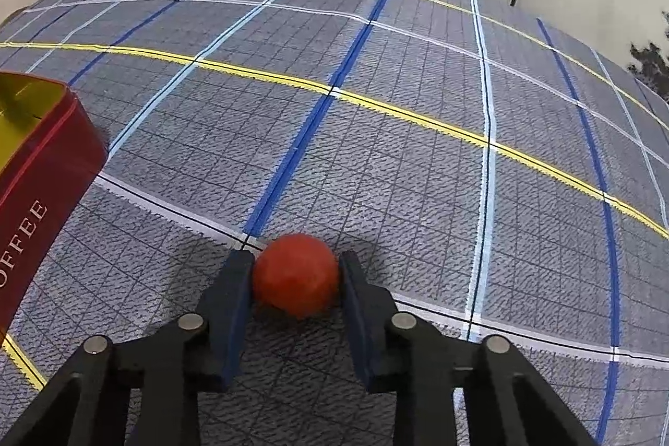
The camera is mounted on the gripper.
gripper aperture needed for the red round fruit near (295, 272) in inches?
approximately 1.1 in
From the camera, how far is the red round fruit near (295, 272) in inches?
approximately 3.9 in
